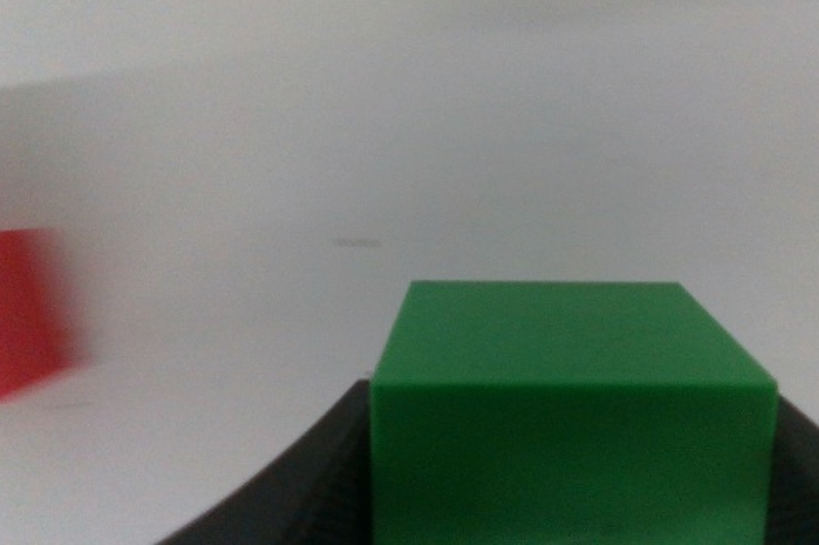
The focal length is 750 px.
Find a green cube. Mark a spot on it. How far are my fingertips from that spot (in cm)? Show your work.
Where the fingertips would meet: pixel (556, 445), depth ≈ 11.9 cm
Green cube: pixel (574, 401), depth ≈ 10.1 cm
Forward = object depth - fingertip depth = 10.1 - 11.9 = -1.8 cm
Right of the fingertips ≈ 0.2 cm
Down from the fingertips ≈ -1.0 cm
Straight-line distance = √(forward² + right² + down²) = √((-1.8)² + 0.2² + (-1.0)²) = 2.1 cm
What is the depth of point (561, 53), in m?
0.267
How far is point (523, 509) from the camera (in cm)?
10.1
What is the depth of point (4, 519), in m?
0.276
